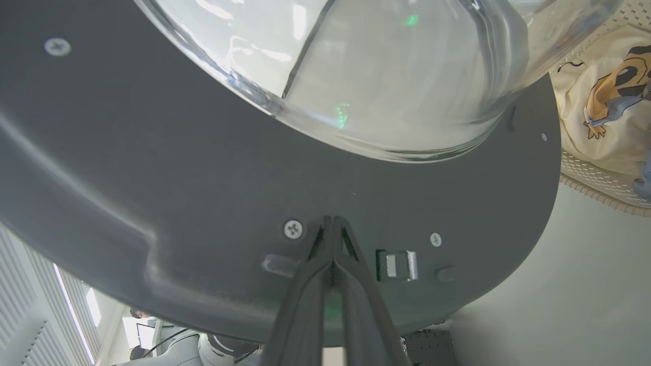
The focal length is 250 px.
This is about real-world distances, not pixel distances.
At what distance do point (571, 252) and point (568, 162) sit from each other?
15.9 cm

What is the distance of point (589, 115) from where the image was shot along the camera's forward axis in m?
0.334

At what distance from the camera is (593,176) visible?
0.310m

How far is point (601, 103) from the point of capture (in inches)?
12.69

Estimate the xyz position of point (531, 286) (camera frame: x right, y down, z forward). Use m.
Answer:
(0.363, 0.186, 0.435)

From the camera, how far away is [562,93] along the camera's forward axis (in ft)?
1.186

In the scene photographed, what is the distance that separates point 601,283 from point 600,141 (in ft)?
0.677

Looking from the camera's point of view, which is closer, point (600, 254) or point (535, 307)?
point (600, 254)

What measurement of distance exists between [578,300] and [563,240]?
9.2 centimetres

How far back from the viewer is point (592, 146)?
34.0 centimetres

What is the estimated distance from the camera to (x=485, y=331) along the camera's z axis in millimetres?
494

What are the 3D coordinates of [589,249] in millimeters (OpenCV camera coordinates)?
(402, 103, 367)

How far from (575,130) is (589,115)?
25 mm

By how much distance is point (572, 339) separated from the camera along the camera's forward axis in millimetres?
368

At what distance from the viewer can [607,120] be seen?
1.062ft

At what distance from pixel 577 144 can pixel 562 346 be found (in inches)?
12.49

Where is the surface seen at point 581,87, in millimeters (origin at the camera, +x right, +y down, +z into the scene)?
(357, -132, 336)

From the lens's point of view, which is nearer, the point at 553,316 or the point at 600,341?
the point at 600,341

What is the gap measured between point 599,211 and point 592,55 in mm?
230

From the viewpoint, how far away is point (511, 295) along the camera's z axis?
464 millimetres
